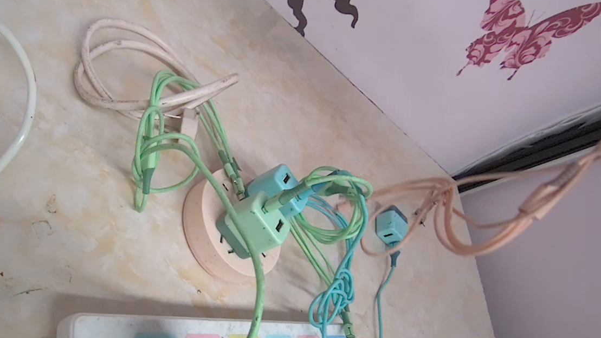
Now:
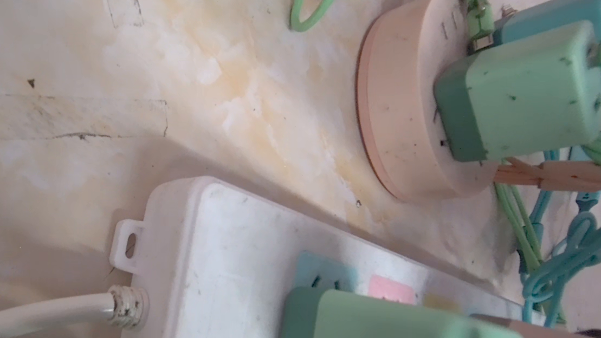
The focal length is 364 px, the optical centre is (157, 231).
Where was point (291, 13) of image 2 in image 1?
[135, 202]
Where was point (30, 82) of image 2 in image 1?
[1, 274]
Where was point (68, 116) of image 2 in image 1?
[20, 284]
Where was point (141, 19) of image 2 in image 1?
[51, 231]
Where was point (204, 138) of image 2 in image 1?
[92, 278]
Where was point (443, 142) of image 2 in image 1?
[230, 251]
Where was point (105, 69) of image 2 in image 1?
[36, 258]
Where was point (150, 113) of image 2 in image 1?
[61, 273]
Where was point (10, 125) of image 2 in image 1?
out of view
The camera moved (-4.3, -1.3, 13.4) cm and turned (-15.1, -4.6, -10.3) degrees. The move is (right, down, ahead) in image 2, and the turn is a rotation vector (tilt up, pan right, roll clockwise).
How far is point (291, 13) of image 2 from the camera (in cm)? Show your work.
Same point in image 1: (135, 202)
Lens distortion: small, but non-square pixels can throw off triangulation
Depth ≈ 16.0 cm
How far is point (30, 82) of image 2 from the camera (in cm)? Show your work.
Same point in image 1: (1, 274)
Lens distortion: small, but non-square pixels can throw off triangulation
Depth ≈ 10.6 cm
